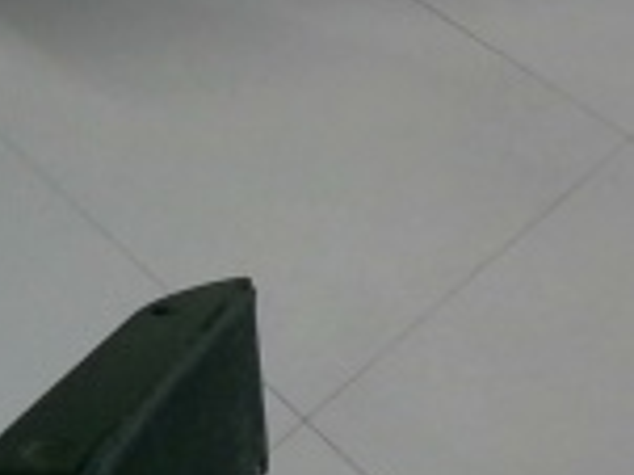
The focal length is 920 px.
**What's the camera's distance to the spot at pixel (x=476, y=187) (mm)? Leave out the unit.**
188

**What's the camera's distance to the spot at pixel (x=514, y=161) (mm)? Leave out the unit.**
192

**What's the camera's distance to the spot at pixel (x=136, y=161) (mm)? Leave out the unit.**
203

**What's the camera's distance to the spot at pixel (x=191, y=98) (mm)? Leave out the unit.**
214

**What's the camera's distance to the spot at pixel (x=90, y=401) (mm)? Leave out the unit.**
81

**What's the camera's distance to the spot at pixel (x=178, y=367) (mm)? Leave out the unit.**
86

